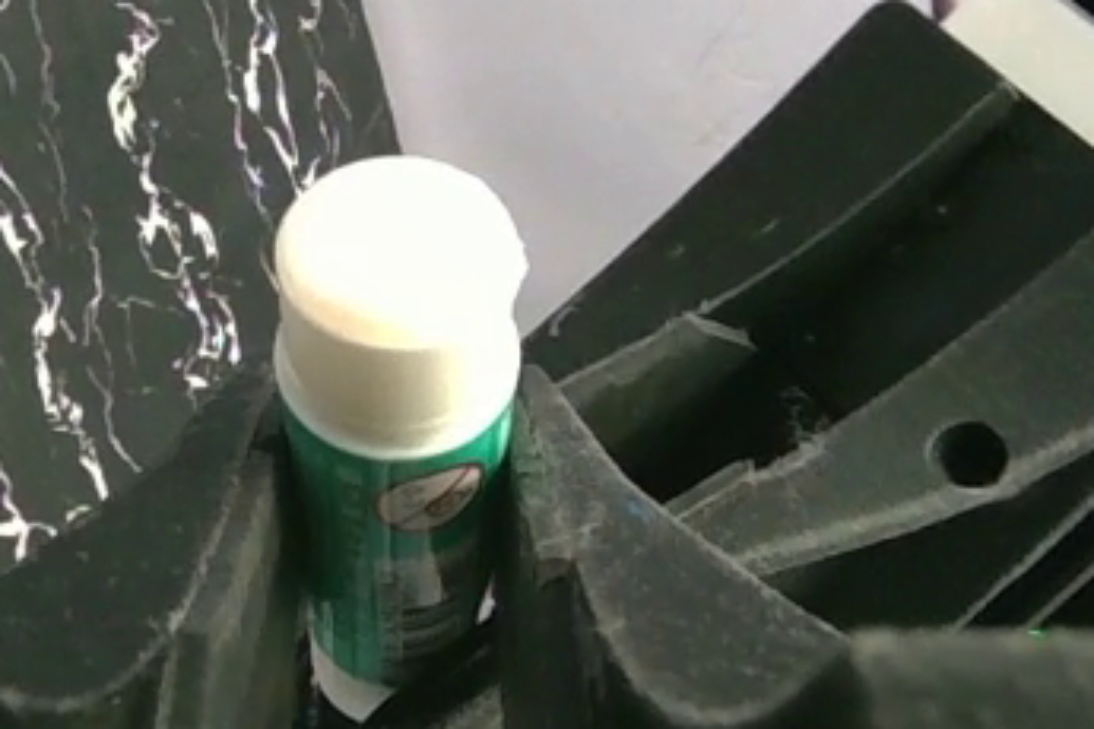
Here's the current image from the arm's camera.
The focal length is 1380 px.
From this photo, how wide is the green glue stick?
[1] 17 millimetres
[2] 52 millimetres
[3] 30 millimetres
[1] 17 millimetres
